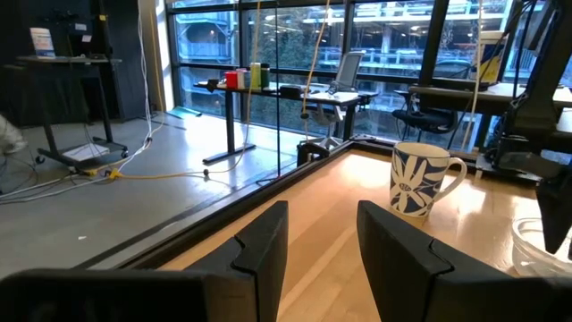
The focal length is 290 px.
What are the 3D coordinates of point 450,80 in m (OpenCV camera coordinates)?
(0.603, -0.314, 1.072)

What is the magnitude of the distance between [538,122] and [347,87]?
231.2 centimetres

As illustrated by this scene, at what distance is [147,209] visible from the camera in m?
2.046

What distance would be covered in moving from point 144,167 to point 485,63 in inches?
106.28

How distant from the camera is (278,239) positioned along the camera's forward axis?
0.082 metres

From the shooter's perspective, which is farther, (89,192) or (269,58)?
(269,58)

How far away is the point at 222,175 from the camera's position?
263.7 cm

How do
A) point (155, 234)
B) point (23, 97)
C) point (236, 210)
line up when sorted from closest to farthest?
point (236, 210) → point (155, 234) → point (23, 97)

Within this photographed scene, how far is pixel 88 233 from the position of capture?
1773 millimetres

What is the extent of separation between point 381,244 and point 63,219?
239.2 cm

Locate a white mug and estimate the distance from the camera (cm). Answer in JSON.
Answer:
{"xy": [416, 180], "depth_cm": 45.1}

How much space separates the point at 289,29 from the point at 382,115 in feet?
4.911

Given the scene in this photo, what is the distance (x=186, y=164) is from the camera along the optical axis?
2.822 m

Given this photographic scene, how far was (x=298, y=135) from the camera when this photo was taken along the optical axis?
12.056 ft

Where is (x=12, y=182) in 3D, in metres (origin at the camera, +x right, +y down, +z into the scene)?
(-2.262, 0.154, 2.343)

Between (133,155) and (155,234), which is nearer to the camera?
(155,234)

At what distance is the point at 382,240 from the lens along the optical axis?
80mm

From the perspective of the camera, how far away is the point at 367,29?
3092 millimetres
